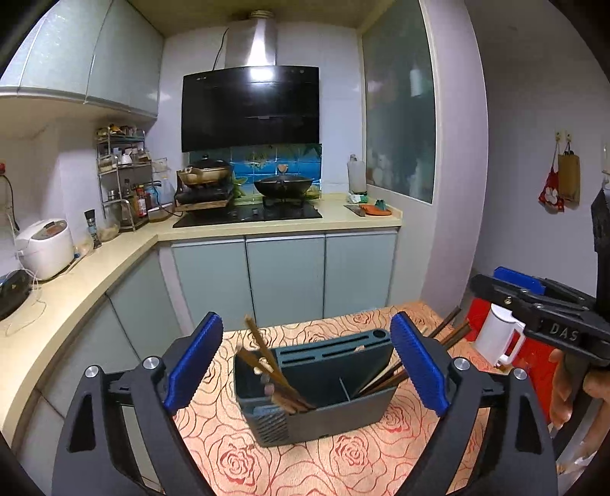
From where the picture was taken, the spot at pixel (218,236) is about 100.4 centimetres away.
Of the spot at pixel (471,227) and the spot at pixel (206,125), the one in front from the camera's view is the spot at pixel (471,227).
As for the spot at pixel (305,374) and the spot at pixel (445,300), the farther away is the spot at pixel (445,300).
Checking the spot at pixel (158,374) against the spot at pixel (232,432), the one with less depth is the spot at pixel (158,374).
